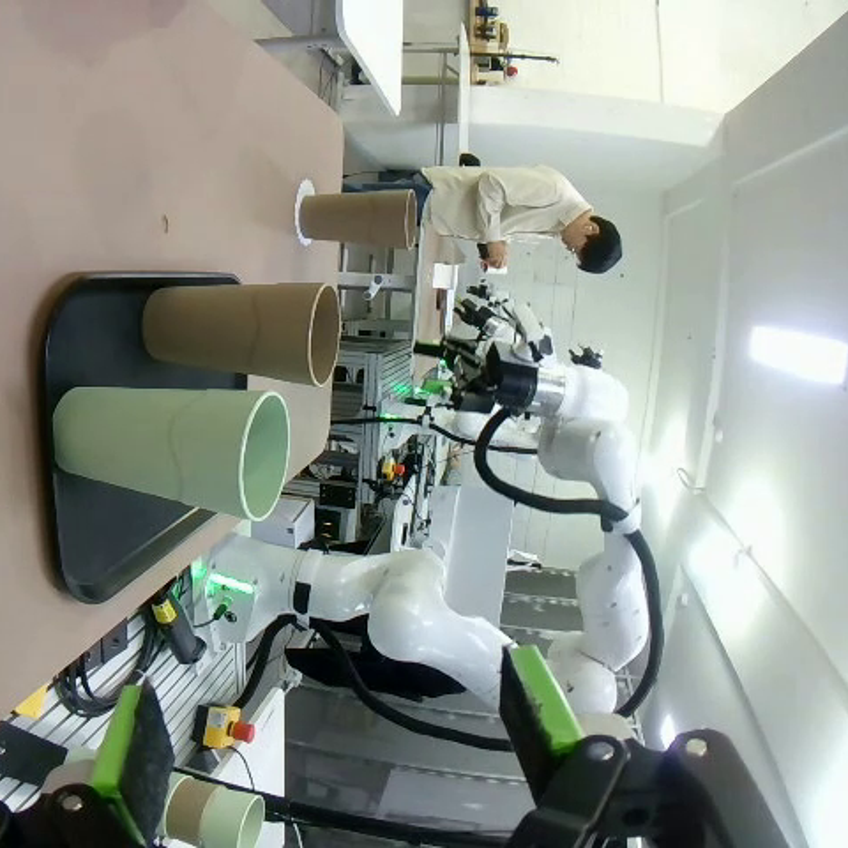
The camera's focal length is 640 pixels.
I'd like to know the width of the brown cup at column 271, row 331. (Unit: metres)
=> About 0.069m.
Ignore everything else; how wide is the mint cup at column 209, row 449? (Unit: metres)
=> About 0.071m.
which one is more distant the tray or the mint cup at column 209, row 449
=> The tray.
Let me know the length of the brown cup at column 271, row 331. (Unit: metres)
=> About 0.167m.
If you measured the mint cup at column 209, row 449 with a tape, what would you get along its longest side? (Unit: metres)
=> About 0.167m.
